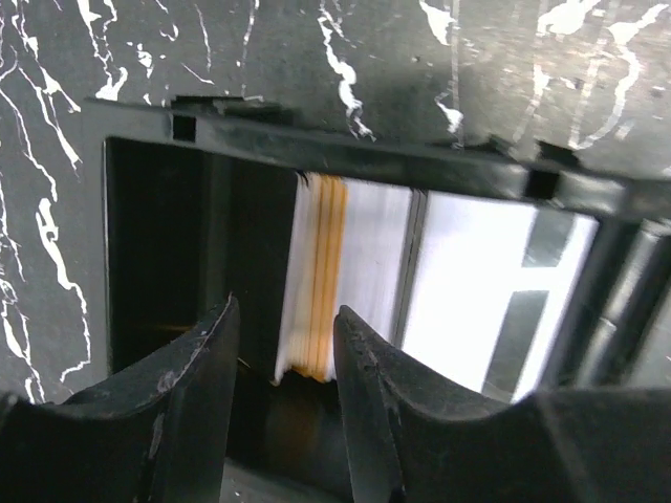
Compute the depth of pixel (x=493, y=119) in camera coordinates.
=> about 0.174 m
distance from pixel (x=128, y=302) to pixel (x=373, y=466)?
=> about 0.111 m
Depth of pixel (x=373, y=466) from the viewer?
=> about 0.076 m
